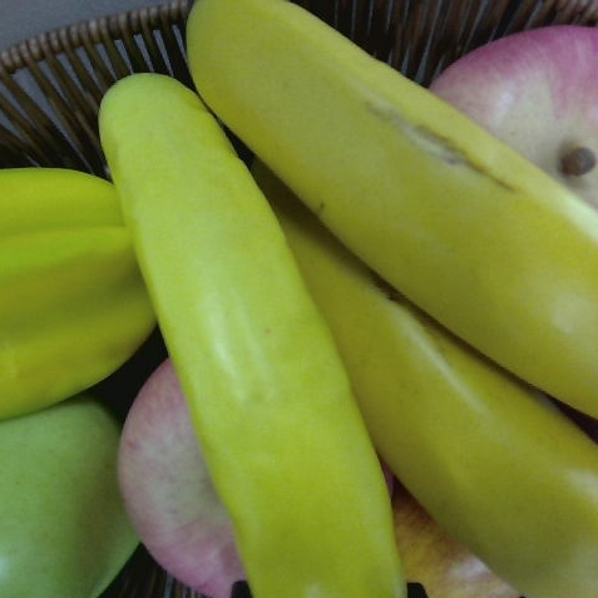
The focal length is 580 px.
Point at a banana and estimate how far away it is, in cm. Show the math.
Location: (482, 238)
Opposite edges: (392, 284), (495, 139)
Apparent size = √((495 − 392)² + (284 − 139)²) = 178 px
Physical size ≈ 3.9 cm
Depth = focal length × physical size ÷ apparent size = 580 × 3.9 ÷ 178 = 12.7 cm
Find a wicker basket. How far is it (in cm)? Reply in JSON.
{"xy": [21, 109], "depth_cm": 19.5}
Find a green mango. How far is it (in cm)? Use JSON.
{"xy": [16, 517], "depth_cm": 15.1}
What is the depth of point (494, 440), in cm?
13.3
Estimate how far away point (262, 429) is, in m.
0.11
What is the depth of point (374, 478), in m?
0.12
